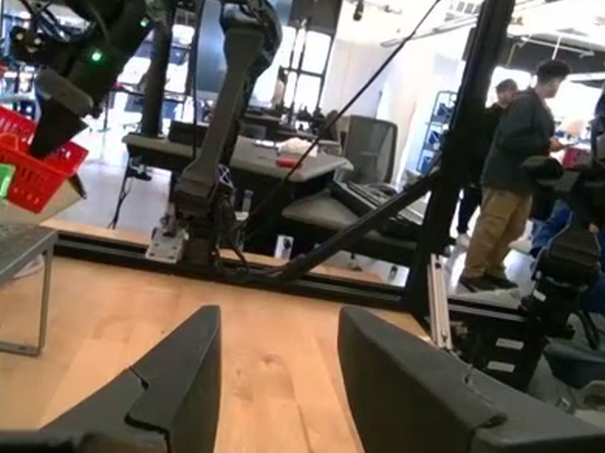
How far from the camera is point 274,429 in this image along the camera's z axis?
470mm

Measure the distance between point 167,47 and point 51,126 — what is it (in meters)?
0.739

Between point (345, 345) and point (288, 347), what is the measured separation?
54.8cm

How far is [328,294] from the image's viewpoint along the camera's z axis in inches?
32.79

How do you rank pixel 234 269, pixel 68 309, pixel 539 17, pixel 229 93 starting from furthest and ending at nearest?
1. pixel 539 17
2. pixel 234 269
3. pixel 229 93
4. pixel 68 309

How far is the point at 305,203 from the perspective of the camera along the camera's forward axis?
3.959 ft

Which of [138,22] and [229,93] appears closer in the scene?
[138,22]

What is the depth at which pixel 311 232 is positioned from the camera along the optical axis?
1.093 meters

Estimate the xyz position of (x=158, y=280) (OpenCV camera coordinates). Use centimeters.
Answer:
(-22.0, 8.3, 74.2)

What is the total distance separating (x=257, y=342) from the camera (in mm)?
629

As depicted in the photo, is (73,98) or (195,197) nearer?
(73,98)

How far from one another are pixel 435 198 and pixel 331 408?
1.359ft

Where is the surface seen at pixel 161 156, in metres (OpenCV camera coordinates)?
(-0.335, -0.165, 1.159)

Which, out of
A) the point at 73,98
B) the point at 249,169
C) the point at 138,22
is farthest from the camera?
the point at 249,169

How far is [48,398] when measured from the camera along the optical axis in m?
0.426

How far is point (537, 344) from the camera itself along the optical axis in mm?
898

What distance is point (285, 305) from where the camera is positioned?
77.1 centimetres

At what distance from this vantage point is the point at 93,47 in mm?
499

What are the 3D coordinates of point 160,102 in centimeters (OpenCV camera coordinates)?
(-35.8, -31.0, 122.4)

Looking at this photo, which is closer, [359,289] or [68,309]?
[68,309]

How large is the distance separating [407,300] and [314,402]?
0.369m

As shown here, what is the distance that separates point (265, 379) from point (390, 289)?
401 mm

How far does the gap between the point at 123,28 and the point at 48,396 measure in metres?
0.374
